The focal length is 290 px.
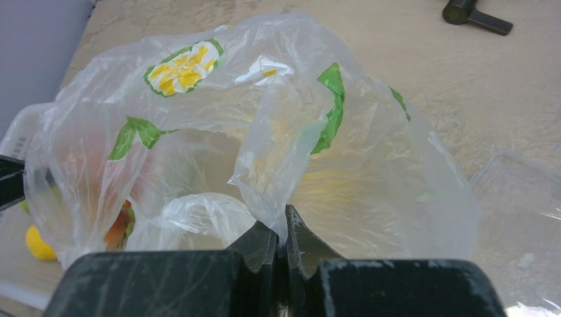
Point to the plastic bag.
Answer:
(370, 165)

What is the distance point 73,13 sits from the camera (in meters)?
0.74

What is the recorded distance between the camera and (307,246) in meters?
0.09

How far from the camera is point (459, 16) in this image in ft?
1.14

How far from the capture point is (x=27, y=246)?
1.413 ft

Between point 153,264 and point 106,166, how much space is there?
0.27 meters

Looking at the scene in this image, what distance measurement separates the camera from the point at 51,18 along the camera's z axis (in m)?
0.70

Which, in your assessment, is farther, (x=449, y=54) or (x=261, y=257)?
(x=449, y=54)

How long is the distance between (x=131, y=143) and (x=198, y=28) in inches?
14.81

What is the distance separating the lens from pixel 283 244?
0.09 meters

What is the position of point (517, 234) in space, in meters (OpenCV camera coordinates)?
(0.220, 0.068, 0.270)

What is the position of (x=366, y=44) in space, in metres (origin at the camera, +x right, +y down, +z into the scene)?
(0.112, -0.165, 0.398)

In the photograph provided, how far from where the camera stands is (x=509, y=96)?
0.31 meters

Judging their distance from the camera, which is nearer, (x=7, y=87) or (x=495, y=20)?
(x=495, y=20)

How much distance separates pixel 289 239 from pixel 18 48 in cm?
86.3

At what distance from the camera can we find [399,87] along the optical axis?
36.0 centimetres

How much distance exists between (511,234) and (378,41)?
0.915 feet

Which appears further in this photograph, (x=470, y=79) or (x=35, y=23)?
(x=35, y=23)
